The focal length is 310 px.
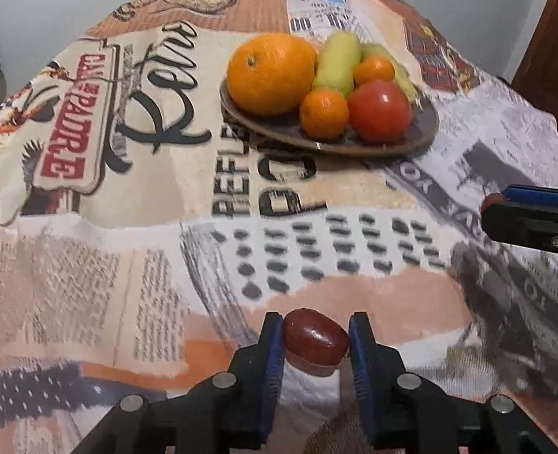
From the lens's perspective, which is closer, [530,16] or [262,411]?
[262,411]

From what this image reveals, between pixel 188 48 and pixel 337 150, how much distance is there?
25.5 cm

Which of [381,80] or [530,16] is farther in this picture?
[530,16]

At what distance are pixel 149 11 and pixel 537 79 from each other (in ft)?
7.334

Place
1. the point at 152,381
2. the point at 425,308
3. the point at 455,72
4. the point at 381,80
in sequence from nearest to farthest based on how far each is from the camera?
1. the point at 152,381
2. the point at 425,308
3. the point at 381,80
4. the point at 455,72

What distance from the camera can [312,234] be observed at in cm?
17.4

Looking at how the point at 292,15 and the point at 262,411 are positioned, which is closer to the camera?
the point at 262,411

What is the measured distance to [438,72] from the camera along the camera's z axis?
330 millimetres

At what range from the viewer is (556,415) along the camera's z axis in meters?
0.089

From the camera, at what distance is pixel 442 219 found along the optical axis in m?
0.184

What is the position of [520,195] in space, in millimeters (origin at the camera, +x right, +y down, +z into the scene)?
(120, -18, 121)

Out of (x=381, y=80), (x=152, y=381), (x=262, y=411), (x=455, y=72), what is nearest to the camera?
(x=262, y=411)

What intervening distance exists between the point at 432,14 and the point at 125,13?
1.579 meters

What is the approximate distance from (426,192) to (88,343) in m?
0.223

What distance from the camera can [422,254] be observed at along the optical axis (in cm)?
16.5

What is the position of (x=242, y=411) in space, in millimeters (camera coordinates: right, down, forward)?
(-11, 47, 69)

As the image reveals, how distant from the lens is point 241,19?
402 mm

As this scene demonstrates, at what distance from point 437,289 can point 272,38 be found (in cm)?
20.6

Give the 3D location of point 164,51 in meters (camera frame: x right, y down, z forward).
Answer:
(-0.138, -0.200, 0.300)

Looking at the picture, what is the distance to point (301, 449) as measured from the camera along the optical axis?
0.099 metres

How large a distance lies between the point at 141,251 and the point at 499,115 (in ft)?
1.244

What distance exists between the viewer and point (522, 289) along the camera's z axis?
154 millimetres

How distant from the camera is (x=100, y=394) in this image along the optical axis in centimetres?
10.1
